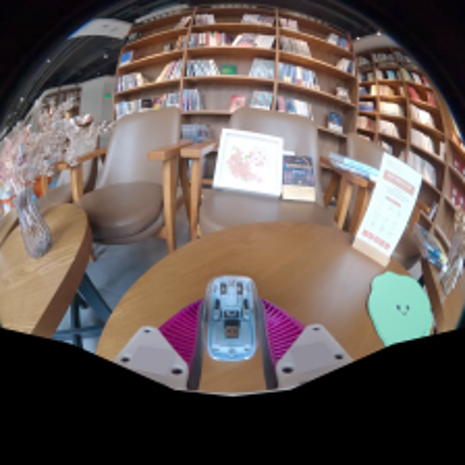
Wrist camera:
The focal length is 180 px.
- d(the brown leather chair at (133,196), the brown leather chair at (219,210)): 39.6 cm
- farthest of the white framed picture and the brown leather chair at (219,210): the white framed picture
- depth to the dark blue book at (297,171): 75.7 cm
